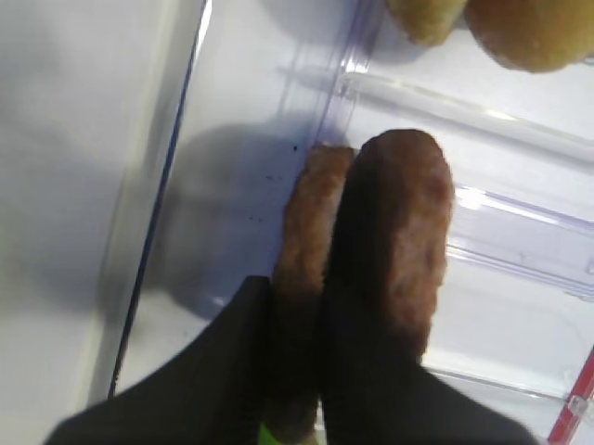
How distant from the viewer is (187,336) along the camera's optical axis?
0.21 m

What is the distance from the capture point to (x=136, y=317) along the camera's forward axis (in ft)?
0.69

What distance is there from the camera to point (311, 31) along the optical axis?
0.601ft

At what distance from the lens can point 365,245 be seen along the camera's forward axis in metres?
0.13

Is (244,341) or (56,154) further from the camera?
(56,154)

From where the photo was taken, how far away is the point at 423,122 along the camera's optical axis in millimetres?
196

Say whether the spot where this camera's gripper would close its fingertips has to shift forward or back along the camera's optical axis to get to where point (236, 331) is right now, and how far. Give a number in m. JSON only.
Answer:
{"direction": "back", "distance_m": 0.035}

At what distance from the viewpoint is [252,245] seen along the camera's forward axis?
205mm

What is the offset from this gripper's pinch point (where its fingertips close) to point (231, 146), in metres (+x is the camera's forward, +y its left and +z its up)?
(0.071, 0.029, 0.051)

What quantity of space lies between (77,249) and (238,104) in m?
0.10

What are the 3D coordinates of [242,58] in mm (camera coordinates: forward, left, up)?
(184, 23, 61)

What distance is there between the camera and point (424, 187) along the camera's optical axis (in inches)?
4.54

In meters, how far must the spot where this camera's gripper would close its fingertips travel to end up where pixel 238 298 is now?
0.02

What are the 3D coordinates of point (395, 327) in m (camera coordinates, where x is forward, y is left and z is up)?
(0.112, -0.024, -0.029)

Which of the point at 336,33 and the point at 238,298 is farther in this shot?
the point at 336,33

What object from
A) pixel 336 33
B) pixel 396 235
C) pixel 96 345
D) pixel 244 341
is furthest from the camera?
pixel 96 345

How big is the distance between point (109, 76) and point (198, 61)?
0.04 m

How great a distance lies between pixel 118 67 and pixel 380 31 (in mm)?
106

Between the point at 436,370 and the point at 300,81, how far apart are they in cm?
15.4

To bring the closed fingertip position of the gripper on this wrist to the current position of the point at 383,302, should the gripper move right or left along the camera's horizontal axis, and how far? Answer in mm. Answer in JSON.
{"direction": "right", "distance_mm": 22}

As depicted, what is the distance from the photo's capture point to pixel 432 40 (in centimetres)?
13.1

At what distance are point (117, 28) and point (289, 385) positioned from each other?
149mm

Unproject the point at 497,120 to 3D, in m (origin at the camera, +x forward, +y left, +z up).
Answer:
(0.197, -0.086, 0.038)

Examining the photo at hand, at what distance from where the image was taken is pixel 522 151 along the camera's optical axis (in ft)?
0.66

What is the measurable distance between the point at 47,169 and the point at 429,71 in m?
0.16

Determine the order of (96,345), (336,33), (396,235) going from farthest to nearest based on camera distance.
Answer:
(96,345) > (336,33) > (396,235)

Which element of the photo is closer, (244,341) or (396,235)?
(244,341)
